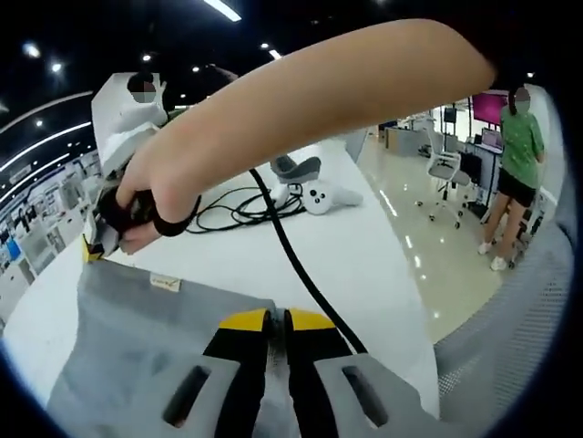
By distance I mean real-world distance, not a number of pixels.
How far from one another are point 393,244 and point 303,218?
19.5 centimetres

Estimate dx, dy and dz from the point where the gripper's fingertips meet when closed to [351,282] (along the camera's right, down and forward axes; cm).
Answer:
(9.0, 3.1, 11.8)

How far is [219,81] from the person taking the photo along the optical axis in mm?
1359

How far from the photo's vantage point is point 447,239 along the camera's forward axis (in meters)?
1.447

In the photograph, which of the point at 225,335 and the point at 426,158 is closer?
the point at 225,335

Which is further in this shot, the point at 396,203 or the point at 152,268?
the point at 396,203

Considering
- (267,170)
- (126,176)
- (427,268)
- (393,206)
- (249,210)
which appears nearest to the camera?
(126,176)

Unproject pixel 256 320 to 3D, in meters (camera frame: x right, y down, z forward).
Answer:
(-0.016, 0.052, 0.093)

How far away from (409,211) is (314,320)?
2.479 meters

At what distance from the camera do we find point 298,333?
81 mm

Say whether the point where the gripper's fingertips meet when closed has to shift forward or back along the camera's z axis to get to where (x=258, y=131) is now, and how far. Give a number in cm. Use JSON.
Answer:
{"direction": "back", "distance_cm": 4.0}

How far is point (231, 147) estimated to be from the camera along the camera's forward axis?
0.089m

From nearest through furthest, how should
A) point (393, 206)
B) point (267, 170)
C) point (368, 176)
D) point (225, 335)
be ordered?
point (225, 335), point (267, 170), point (393, 206), point (368, 176)

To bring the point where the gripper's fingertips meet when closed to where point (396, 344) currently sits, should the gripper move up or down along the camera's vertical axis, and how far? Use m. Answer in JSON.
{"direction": "down", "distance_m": 0.078}

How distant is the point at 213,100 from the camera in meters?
0.083

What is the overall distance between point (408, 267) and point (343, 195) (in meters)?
0.221

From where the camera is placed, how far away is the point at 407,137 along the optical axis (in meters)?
4.414

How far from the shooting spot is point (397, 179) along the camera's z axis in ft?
9.941

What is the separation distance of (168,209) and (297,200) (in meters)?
0.380

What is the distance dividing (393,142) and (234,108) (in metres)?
5.924

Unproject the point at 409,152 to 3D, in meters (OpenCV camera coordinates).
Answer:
(3.606, -2.027, 4.569)

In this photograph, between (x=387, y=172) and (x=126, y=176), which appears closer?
(x=126, y=176)

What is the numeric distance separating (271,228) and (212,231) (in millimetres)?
134

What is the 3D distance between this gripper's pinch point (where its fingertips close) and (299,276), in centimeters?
12.6

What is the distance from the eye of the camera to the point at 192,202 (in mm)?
119

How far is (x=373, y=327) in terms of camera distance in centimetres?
17.6

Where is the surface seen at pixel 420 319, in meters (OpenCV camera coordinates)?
(0.157, 0.114, 0.164)
